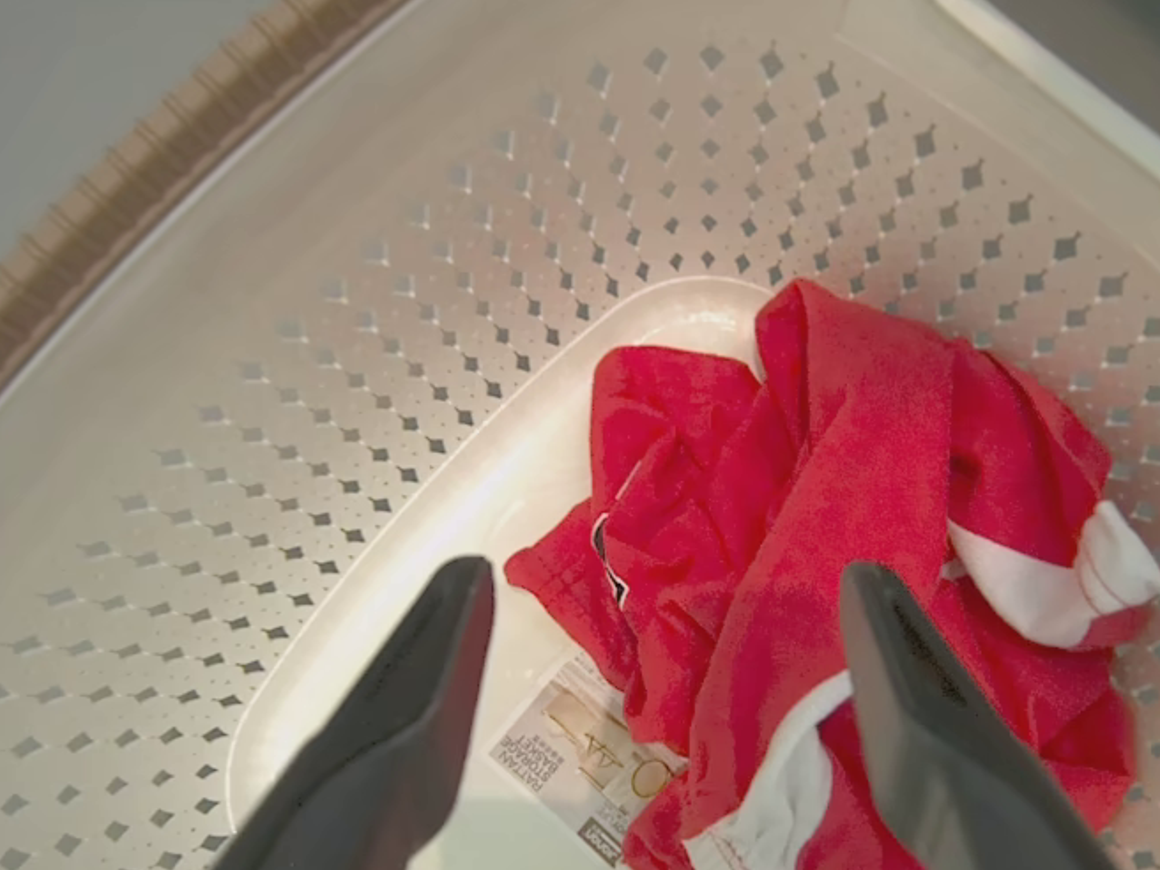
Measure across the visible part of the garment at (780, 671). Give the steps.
True span ≈ 17.4 cm
Opposite edges: (626, 840), (1041, 388)
Span in the image = √((1041 - 626)² + (840 - 388)²) = 614 px
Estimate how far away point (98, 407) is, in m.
0.16
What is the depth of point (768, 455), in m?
0.25
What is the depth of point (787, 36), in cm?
17.5
